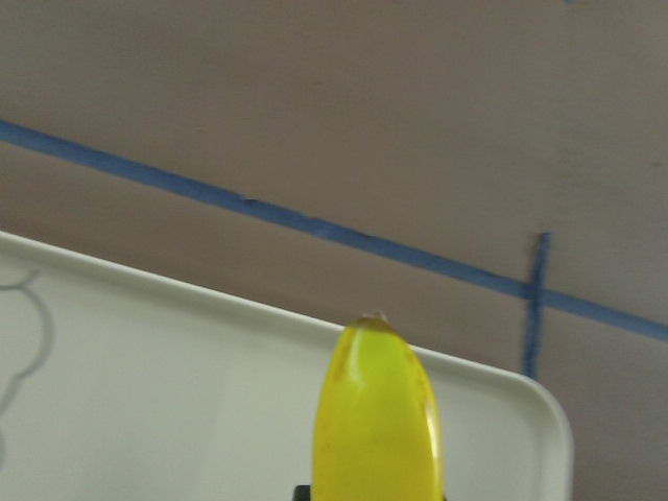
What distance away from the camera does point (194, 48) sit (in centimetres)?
25.8

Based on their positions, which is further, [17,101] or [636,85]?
[636,85]

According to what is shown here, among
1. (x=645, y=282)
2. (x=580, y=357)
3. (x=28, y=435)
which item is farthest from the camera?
(x=645, y=282)

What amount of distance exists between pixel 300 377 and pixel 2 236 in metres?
0.15

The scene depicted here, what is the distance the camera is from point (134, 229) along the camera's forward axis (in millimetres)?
233

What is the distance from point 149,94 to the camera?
0.813 feet

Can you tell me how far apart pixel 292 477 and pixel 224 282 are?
3.83 inches

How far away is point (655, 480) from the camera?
26.9 cm

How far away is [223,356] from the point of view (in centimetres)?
23.0

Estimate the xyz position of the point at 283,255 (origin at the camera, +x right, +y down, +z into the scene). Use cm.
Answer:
(-2.6, 0.1, 24.7)

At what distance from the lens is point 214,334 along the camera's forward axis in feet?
0.76

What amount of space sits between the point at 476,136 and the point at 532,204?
0.05 meters

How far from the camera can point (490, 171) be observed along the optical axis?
284 millimetres

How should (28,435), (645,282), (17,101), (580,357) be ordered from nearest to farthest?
(28,435) → (17,101) → (580,357) → (645,282)

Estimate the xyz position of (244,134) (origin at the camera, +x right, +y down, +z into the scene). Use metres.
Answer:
(-0.047, -0.063, 0.255)

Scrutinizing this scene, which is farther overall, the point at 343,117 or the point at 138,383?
the point at 343,117

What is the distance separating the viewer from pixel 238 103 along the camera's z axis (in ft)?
0.84

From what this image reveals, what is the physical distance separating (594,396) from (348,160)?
0.624ft

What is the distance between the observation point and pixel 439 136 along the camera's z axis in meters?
0.28

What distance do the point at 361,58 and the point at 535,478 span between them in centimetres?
24.7

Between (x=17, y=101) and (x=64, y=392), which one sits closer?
(x=64, y=392)

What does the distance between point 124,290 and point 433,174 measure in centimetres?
17.3

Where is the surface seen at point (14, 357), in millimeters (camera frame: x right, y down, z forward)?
(-139, 45, 210)
